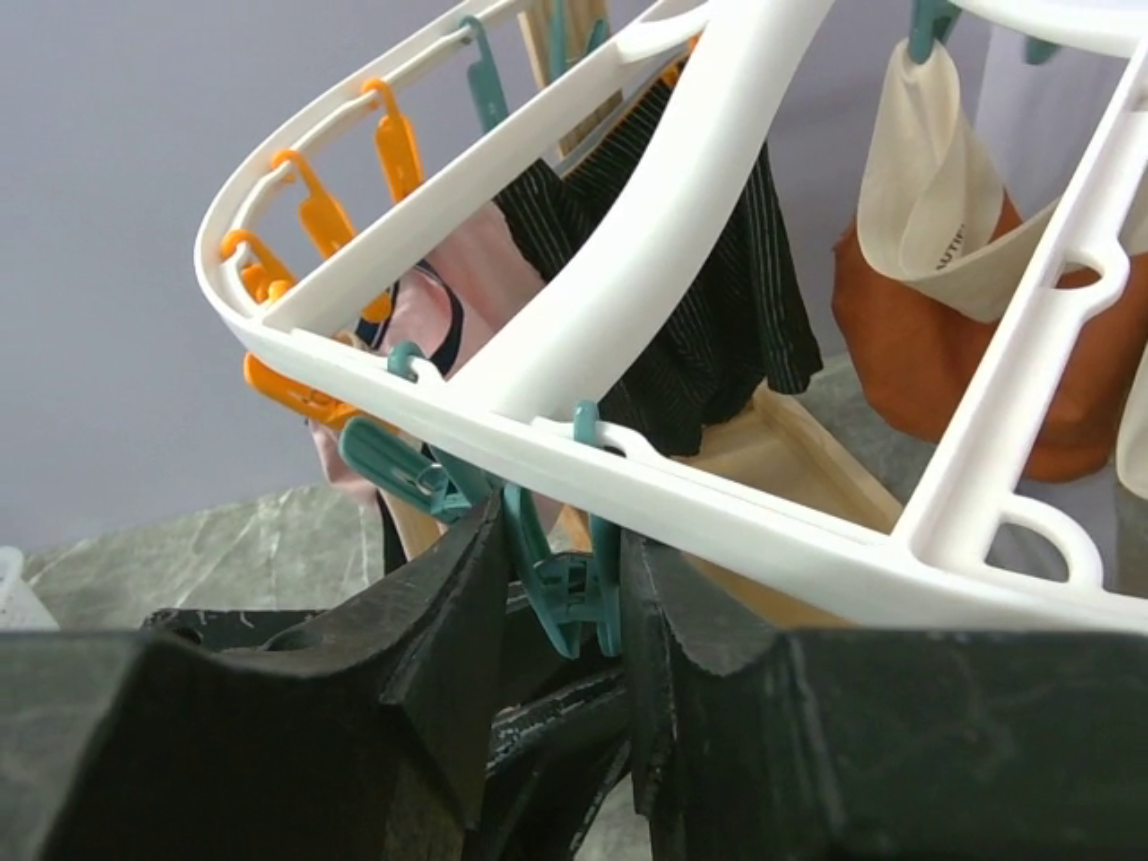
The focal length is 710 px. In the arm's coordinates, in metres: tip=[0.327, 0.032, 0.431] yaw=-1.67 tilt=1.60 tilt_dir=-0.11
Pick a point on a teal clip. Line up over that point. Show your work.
Teal clip: at (571, 587)
Going straight down, the gripper lands at: (563, 514)
Error right in the image ~ -0.002 m
Error up in the image ~ -0.009 m
Image right, in the arm's axes = (cos(yaw), sin(yaw)) = (cos(-1.67), sin(-1.67)) = (-0.099, -0.995)
Image up, in the arm's axes = (-sin(yaw), cos(yaw)) = (0.995, -0.099)
Move = error right * image right + error up * image up = -0.002 * (-0.099, -0.995) + (-0.009) * (0.995, -0.099) = (-0.009, 0.003) m
Target = tip + move = (0.327, 0.032) + (-0.009, 0.003) = (0.318, 0.035) m
Distance to move = sqrt((-0.009)**2 + 0.003**2) = 0.009 m
Lined up already (within 0.02 m)? 0.009 < 0.02, so yes
